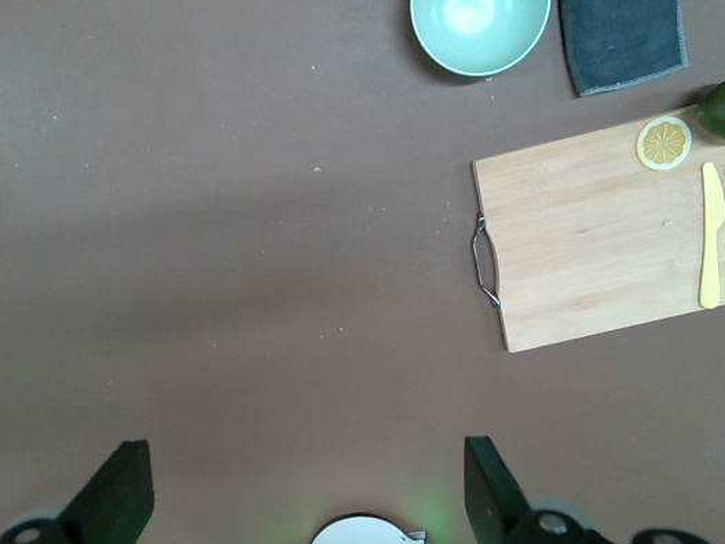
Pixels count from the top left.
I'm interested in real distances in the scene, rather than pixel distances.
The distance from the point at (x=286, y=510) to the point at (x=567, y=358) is 42 centimetres.
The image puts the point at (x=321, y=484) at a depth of 71 centimetres.
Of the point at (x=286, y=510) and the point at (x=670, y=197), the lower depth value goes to the point at (x=670, y=197).
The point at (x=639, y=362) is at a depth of 67 centimetres.
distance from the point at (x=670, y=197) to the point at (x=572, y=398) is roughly 27 centimetres
